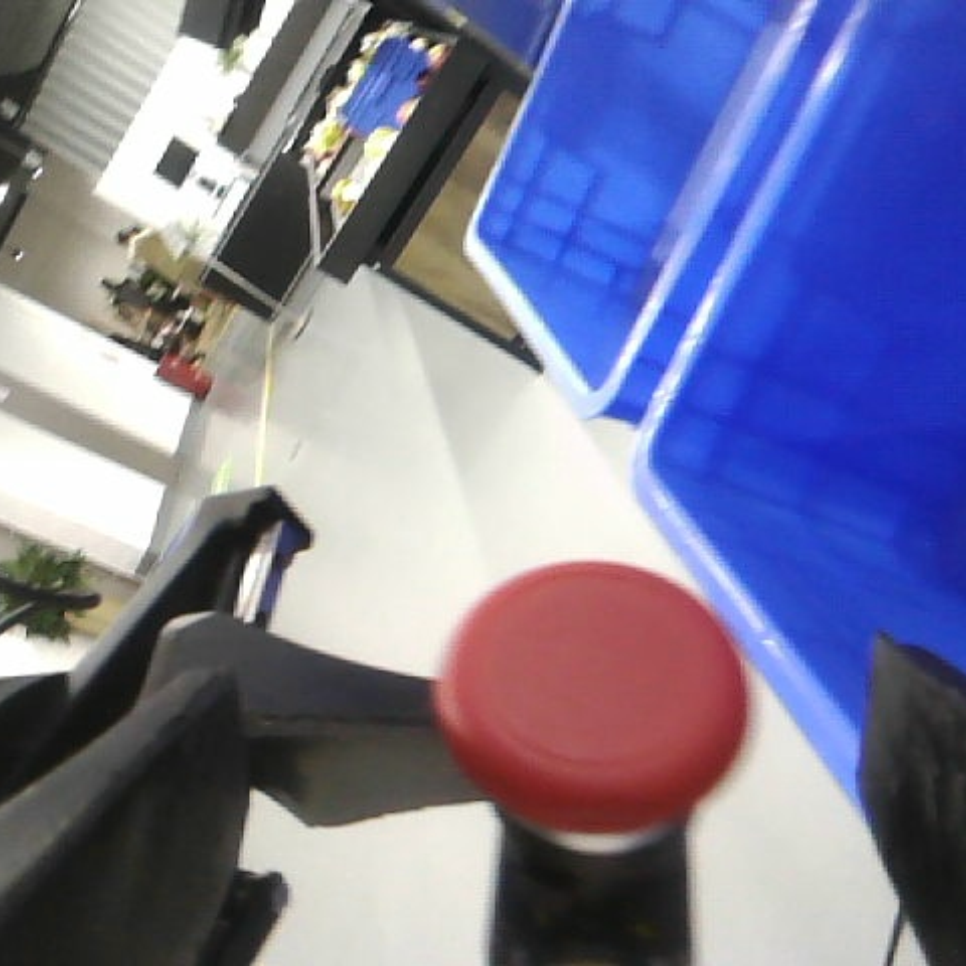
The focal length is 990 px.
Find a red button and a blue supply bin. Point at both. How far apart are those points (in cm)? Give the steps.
Red button: pixel (590, 689), depth ≈ 11.8 cm
Blue supply bin: pixel (898, 441), depth ≈ 45.4 cm
Offset across the image ≈ 16.4 cm
Depth offset = 45.4 - 11.8 = 33.6 cm
Straight-line distance = √(offset across the image² + depth offset²) = √(16.4² + 33.6²) = 37.4 cm
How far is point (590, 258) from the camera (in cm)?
88.0
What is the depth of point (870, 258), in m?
0.412
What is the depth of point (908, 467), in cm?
46.1
